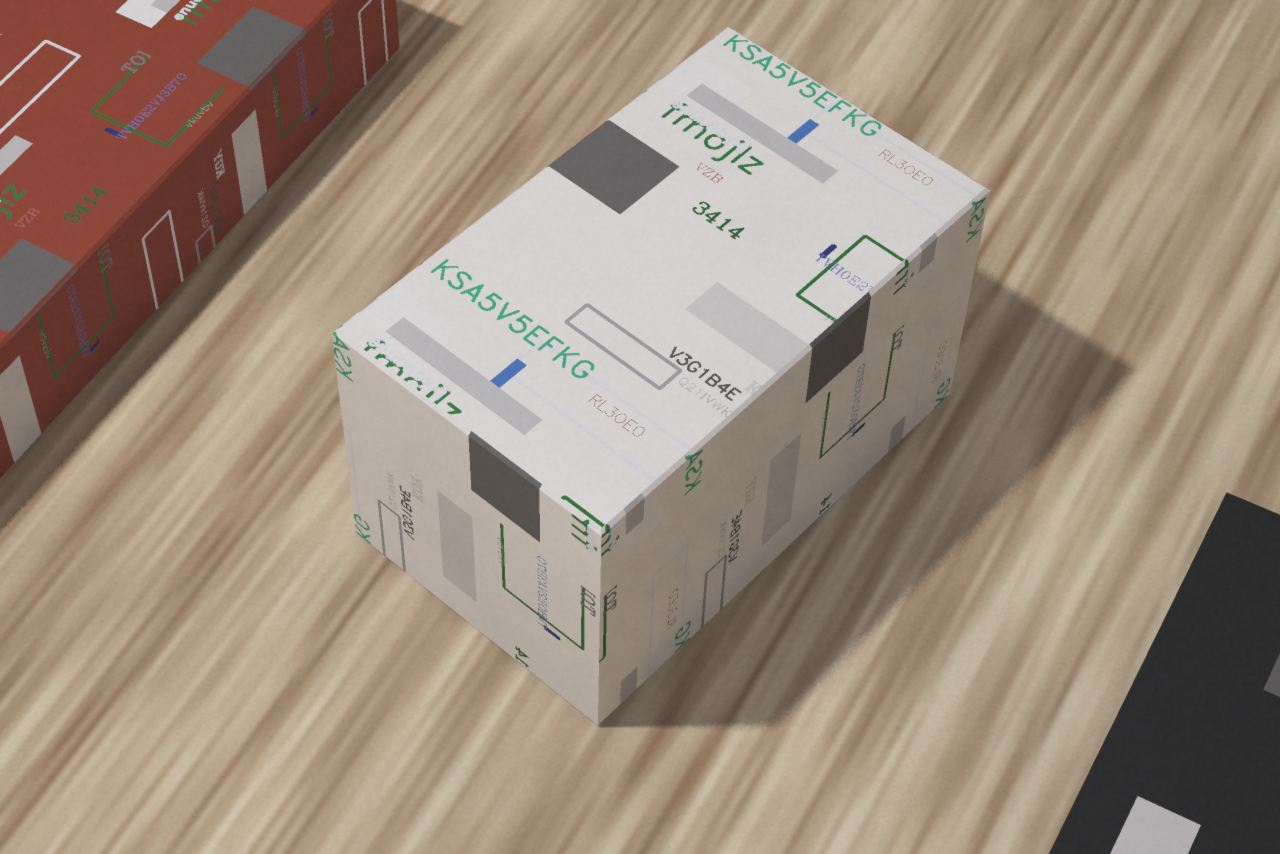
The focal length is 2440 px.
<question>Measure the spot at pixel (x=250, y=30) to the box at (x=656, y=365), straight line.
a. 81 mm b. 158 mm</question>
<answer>b</answer>
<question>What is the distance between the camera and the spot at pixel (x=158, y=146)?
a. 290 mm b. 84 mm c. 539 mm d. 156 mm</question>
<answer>c</answer>
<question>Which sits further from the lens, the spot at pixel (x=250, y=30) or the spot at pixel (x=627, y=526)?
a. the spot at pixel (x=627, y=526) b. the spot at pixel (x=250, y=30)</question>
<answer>b</answer>
